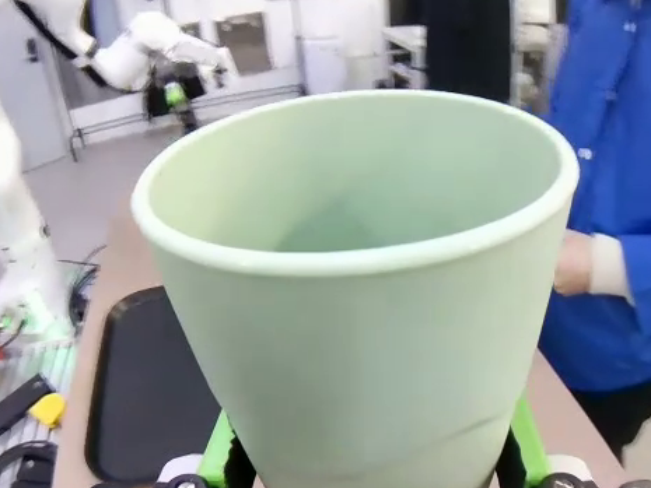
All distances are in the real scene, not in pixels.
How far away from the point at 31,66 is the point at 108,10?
81.6 cm

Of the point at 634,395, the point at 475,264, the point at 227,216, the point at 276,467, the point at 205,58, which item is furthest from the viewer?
the point at 205,58

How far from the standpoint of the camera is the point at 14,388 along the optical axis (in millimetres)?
794

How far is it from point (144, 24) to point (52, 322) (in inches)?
24.33

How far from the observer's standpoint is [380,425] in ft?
0.257

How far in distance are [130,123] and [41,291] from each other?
3.579 meters

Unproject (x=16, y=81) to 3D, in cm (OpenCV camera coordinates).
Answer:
(-258.9, -137.3, 355.1)

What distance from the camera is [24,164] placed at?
3922 millimetres

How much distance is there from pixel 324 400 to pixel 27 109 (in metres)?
4.570

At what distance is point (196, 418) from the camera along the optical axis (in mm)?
535

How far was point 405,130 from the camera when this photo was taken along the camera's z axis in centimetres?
12.2

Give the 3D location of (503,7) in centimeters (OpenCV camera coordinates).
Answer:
(77.1, -107.0, 200.9)

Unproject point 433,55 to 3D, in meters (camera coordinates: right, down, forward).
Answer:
(0.499, -0.907, 2.275)

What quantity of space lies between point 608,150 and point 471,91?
1.762 m

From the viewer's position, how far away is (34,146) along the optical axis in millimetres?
3871

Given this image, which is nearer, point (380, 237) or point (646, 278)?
point (380, 237)

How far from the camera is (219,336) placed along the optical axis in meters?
0.075

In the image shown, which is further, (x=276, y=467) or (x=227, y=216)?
(x=227, y=216)

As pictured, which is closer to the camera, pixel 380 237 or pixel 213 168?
pixel 213 168

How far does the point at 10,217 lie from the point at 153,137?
3.428 metres

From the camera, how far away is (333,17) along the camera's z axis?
4.034m

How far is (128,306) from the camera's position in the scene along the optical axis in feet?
2.356

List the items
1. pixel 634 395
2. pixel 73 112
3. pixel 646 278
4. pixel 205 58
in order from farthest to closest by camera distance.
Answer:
pixel 73 112 > pixel 205 58 > pixel 634 395 > pixel 646 278
